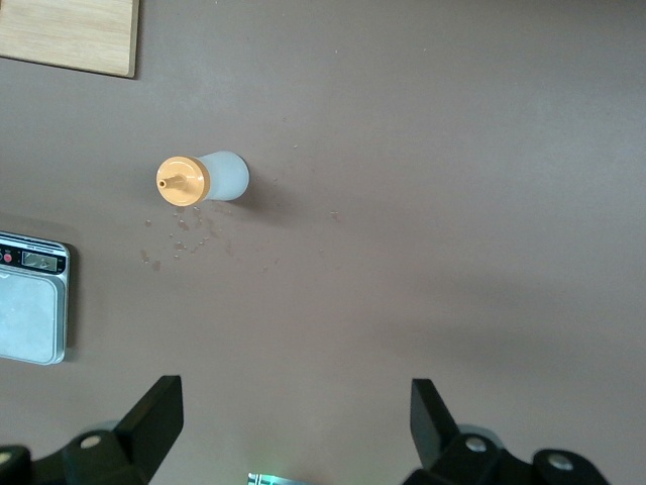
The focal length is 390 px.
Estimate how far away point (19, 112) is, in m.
0.573
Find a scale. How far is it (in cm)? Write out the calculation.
Position in the image: (34, 265)
Opposite edges: (34, 237), (34, 363)
Apparent span = 363 - 237 = 126 px
Actual span ≈ 20.0 cm
Distance = focal length * actual span / apparent span = 390 * 20.0 / 126 = 61.9 cm
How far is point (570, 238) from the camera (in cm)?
55.7
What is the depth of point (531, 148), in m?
0.536
